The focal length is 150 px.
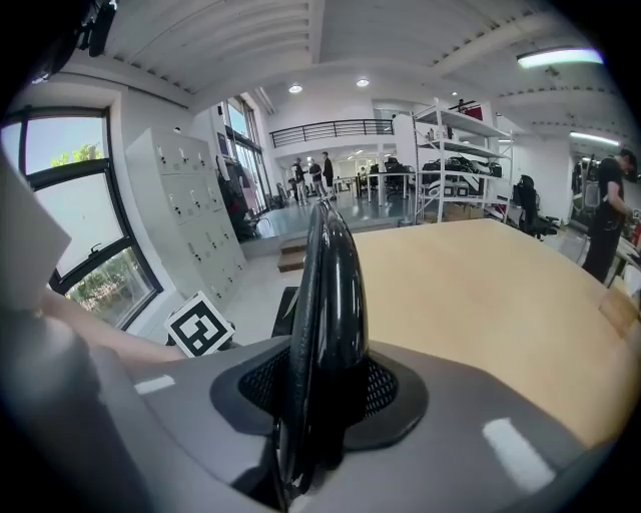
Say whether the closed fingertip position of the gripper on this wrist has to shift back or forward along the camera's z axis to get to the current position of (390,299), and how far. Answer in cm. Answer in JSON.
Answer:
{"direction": "forward", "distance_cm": 15.6}

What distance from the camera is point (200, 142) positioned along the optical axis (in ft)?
3.792

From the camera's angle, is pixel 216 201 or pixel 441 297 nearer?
pixel 441 297

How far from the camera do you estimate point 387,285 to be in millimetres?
297

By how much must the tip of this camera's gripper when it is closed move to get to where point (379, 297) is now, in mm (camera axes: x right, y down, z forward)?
(117, 13, 165)

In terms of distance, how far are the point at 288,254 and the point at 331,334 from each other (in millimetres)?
2084

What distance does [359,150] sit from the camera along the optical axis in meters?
5.518

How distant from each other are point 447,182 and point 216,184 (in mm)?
3020

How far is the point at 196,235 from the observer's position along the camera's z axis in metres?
1.171

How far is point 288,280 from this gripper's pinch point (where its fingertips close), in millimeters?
1692

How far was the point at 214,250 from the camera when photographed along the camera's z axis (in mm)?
1417

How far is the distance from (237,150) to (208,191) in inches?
127.66

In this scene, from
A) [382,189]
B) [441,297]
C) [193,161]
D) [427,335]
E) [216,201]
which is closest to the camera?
[427,335]

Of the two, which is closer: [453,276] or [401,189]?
[453,276]

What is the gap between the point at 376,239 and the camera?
0.504 metres

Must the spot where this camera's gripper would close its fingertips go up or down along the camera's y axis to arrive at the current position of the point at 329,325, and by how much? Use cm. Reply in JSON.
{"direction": "up", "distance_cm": 2.3}

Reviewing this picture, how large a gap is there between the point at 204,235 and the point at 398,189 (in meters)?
4.766

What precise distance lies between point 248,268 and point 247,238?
673mm

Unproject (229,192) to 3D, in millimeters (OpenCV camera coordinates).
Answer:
(-1456, -1108, 2090)

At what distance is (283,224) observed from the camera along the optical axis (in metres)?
2.942

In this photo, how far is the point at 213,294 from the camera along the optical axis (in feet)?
4.256

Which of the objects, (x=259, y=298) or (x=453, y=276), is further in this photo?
(x=259, y=298)

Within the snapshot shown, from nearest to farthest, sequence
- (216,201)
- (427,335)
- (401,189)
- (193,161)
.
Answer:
1. (427,335)
2. (193,161)
3. (216,201)
4. (401,189)

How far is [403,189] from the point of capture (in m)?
3.925

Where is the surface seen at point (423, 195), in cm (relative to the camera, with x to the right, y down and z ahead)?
(152.6, -98.8, 190.4)

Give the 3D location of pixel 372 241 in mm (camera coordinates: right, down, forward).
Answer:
(174, -68, 496)

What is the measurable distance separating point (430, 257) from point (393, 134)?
820.8 centimetres
